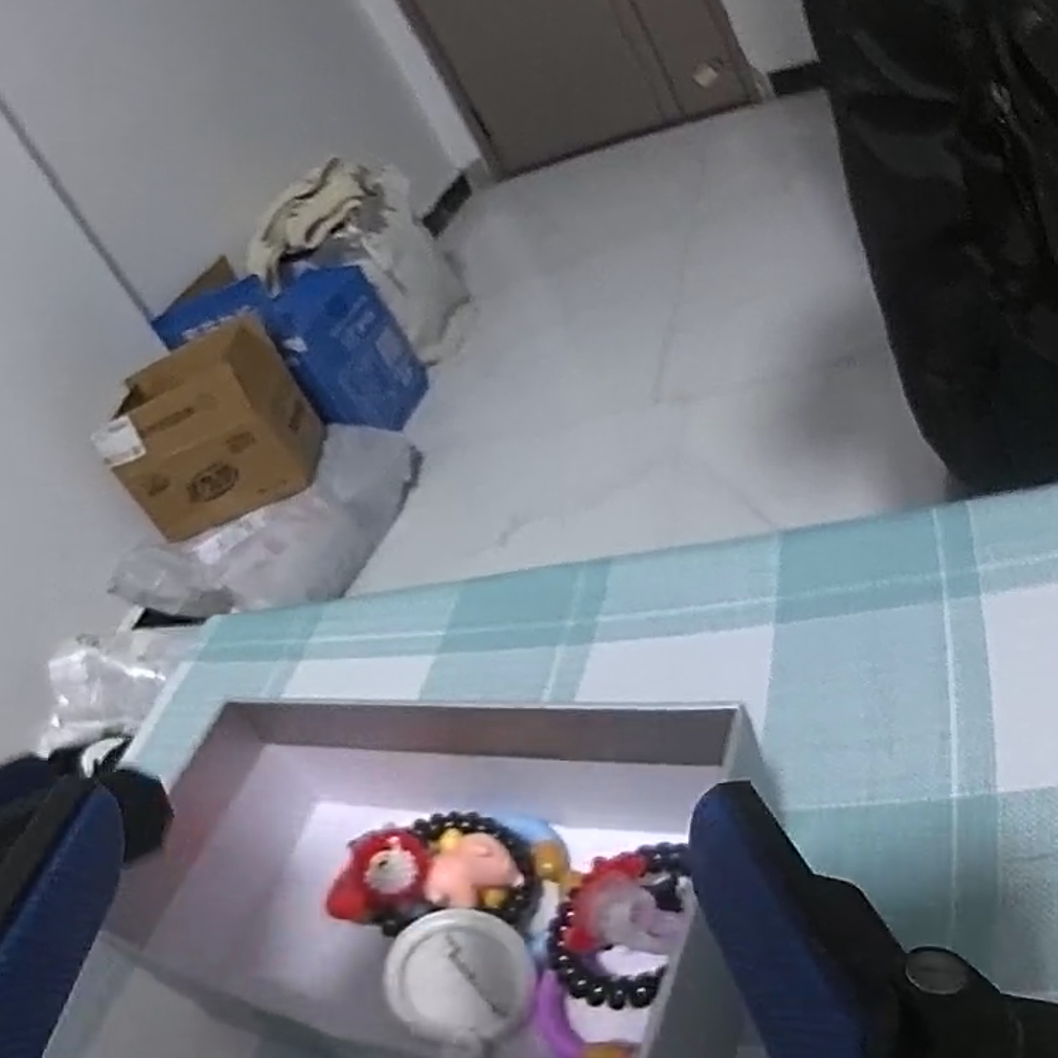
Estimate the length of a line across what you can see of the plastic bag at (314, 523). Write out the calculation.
True size ≈ 43.5 cm
Edge pixels: (169, 614), (416, 461)
Apparent size = √((416 − 169)² + (614 − 461)²) = 291 px
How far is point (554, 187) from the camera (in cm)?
218.0
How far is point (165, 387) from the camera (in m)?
1.243
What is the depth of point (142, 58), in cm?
143.6
